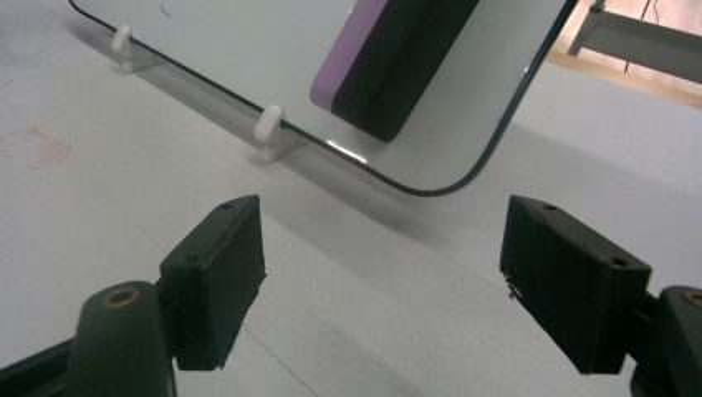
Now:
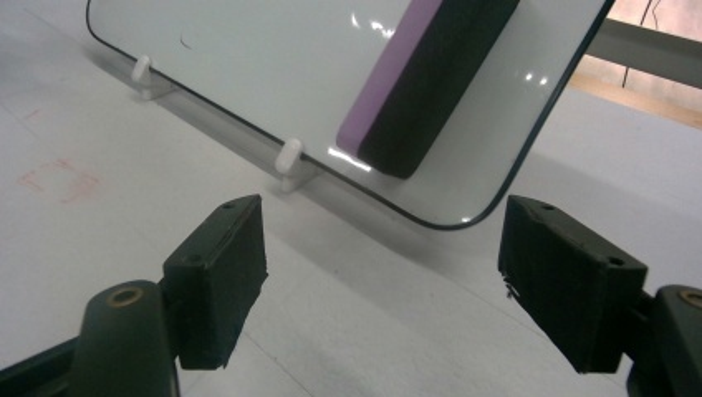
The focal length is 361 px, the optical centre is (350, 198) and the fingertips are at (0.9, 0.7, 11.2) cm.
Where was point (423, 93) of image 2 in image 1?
[400, 46]
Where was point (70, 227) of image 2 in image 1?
[38, 193]
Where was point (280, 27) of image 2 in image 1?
out of view
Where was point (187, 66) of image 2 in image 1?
[168, 35]
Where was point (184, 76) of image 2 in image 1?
[165, 46]
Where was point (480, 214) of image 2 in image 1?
[464, 177]
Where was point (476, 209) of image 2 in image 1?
[459, 173]
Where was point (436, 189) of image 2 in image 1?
[418, 154]
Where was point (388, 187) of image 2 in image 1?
[369, 153]
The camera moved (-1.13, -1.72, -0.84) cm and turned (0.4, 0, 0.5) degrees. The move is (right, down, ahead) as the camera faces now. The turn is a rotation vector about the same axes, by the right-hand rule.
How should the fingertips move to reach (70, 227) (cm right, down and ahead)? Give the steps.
In image 1: (38, 193)
Lens distortion: small
Corrected for the turn = (38, 193) rotated by (-0.4, 0, -0.5) degrees = (38, 198)
Parallax in x = 38 - 70 = -32 px
Pixels from centre = 38 - 350 = -312 px
Depth = (focal length · move right - pixels from centre · move ahead) / parallax = (361 · (-1.13) - (-312) · (-0.84)) / (-32) = (-407.93 - 262.08) / (-32) = -670.01 / (-32) = 20.9 cm
Right of the camera ≈ -16.4 cm
Down from the camera ≈ 1.7 cm
Offset = (right, down, depth) - fingertips = (-16.4, 1.7, 20.9) - (0.9, 0.7, 11.2) = (-17.3, 1.0, 9.7) cm
Between the fingers? no
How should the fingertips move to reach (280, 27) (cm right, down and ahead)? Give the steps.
In image 1: out of view, so can't triangulate
Depth by eye ≈ 23.8 cm
Right of the camera = (x - centre x) · depth / focal length = (280 - 350) · 23.8 / 361 = -4.6 cm
Down from the camera = (y - centre y) · depth / focal length = (27 - 198) · 23.8 / 361 = -11.3 cm
Offset = (right, down, depth) - fingertips = (-4.6, -11.3, 23.8) - (0.9, 0.7, 11.2) = (-5.5, -12.0, 12.6) cm
Between the fingers? no
